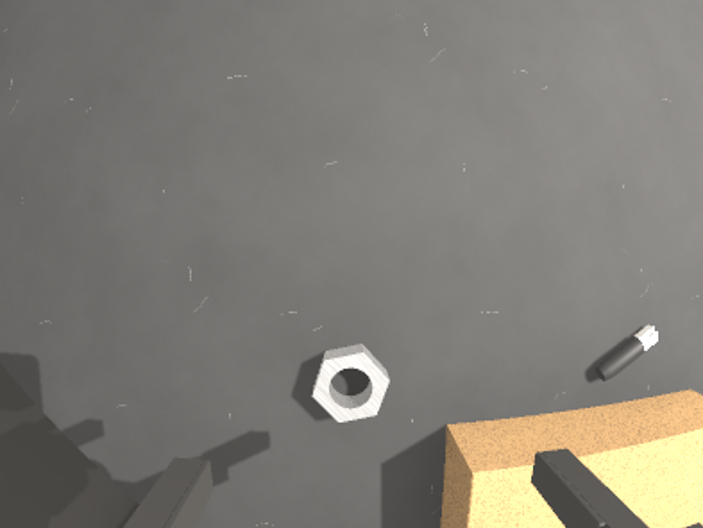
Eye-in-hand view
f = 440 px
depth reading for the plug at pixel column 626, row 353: 0.251 metres
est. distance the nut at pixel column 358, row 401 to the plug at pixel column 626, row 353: 0.180 metres
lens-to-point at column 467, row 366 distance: 0.263 metres
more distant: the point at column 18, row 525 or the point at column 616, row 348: The point at column 18, row 525
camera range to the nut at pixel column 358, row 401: 0.250 metres
